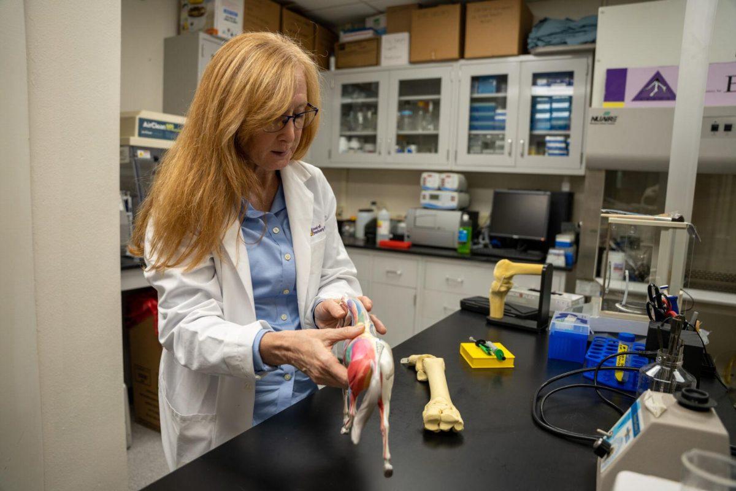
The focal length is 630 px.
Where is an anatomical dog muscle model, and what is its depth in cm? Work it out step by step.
Pixel: (367, 377)
Endpoints: (356, 298), (386, 476)
Span in the image = √((386 - 356)² + (476 - 298)²) = 181 px
Actual span ≈ 34.2 cm
Distance = focal length · actual span / span in the image = 630 · 34.2 / 181 = 119.0 cm
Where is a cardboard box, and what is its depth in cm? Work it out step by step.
Pixel: (146, 371)
Endpoints: (144, 318), (150, 427)
Span in the image = √((150 - 144)² + (427 - 318)²) = 109 px
Actual span ≈ 45.2 cm
Distance = focal length · actual span / span in the image = 630 · 45.2 / 109 = 261.2 cm
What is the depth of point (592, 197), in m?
2.703
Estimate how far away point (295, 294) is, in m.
1.531
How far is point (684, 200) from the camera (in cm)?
180.2
